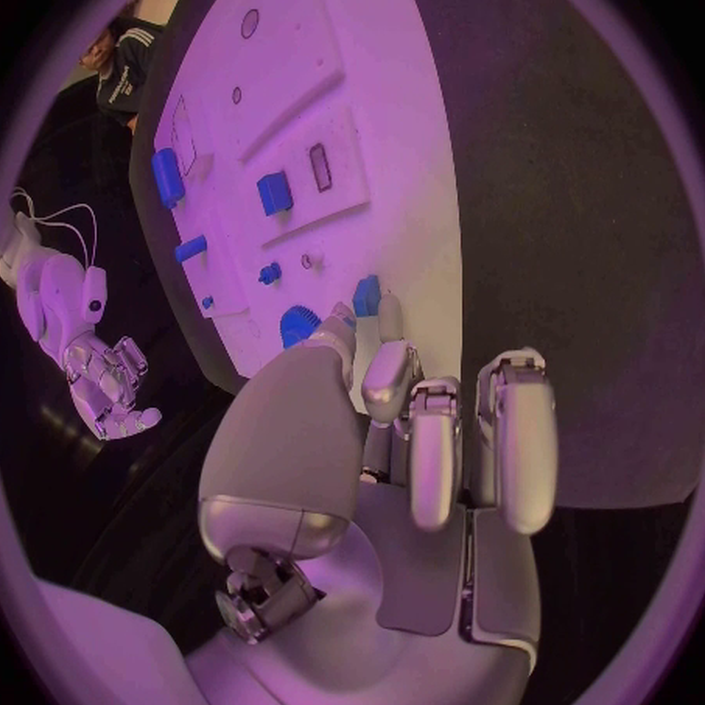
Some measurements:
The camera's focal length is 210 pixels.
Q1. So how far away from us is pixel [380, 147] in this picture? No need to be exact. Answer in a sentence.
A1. From the lens, pixel [380, 147] is about 0.10 m away.

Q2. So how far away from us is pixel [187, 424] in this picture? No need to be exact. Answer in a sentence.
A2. From the lens, pixel [187, 424] is about 0.76 m away.

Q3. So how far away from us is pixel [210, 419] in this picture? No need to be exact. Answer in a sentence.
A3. From the lens, pixel [210, 419] is about 0.77 m away.

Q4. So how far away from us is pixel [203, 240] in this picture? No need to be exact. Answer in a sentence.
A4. From the lens, pixel [203, 240] is about 0.21 m away.

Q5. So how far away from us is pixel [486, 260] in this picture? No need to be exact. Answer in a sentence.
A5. From the lens, pixel [486, 260] is about 0.10 m away.

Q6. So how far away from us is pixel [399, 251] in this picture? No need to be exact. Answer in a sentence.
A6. From the lens, pixel [399, 251] is about 0.13 m away.

